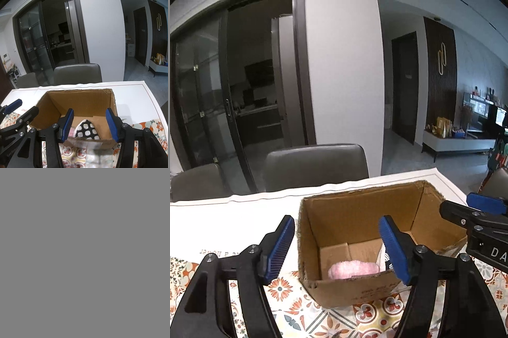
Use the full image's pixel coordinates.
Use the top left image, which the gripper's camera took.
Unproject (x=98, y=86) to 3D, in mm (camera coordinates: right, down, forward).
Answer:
(86, 12, 479)

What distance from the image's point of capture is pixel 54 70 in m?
0.583

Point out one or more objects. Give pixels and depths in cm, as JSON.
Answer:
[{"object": "white table", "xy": [133, 93], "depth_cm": 37.5}]

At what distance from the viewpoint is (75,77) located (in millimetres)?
555

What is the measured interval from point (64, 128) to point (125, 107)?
333 millimetres

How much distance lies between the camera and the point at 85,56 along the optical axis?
123.1 cm

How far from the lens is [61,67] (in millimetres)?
575

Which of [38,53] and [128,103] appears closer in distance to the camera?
[128,103]

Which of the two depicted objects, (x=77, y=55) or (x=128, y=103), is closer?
(x=128, y=103)

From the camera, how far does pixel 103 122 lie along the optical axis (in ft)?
0.905

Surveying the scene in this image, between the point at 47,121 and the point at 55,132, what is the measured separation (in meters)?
0.233

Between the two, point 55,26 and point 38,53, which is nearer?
point 38,53

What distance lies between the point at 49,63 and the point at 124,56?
4.730 ft

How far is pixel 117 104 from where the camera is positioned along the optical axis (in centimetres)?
34.4

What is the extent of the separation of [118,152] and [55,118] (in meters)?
0.279

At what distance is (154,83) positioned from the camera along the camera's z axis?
1334 millimetres

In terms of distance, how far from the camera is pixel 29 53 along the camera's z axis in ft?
4.620

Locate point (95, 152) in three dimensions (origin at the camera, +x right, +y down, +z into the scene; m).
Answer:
(0.033, 0.228, 0.193)
